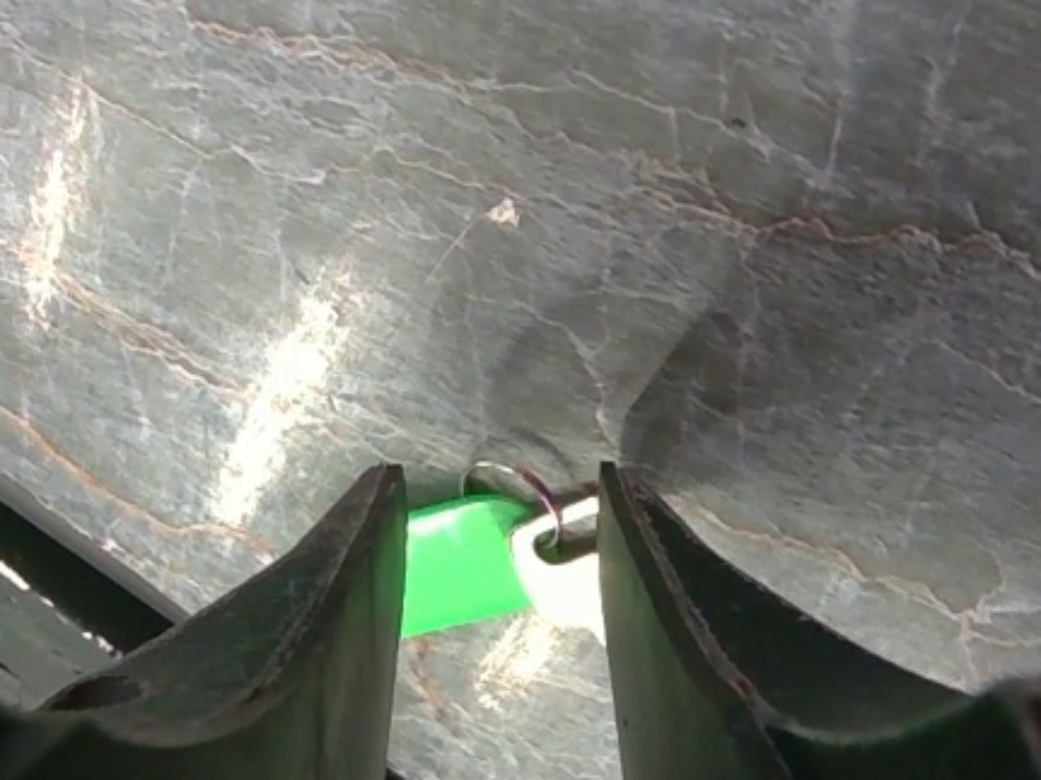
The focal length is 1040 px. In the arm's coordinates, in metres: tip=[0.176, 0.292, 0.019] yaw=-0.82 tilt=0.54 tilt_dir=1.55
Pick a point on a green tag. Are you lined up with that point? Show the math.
Green tag: at (464, 590)
Going straight down, the gripper lands at: (527, 455)
Offset right in the image ≈ -0.009 m
Offset up in the image ≈ -0.026 m
Image right, in the arm's axes = (cos(yaw), sin(yaw)) = (cos(-0.82), sin(-0.82)) = (0.682, -0.731)
Image up, in the arm's axes = (-sin(yaw), cos(yaw)) = (0.731, 0.682)
Move = offset right × image right + offset up × image up = -0.009 × (0.682, -0.731) + (-0.026) × (0.731, 0.682) = (-0.025, -0.011) m
New position = tip + move = (0.176, 0.292) + (-0.025, -0.011) = (0.151, 0.281) m
Distance to move = √((-0.025)² + (-0.011)²) = 0.027 m
Lined up (within 0.02 m)? 0.027 ≥ 0.02, so no
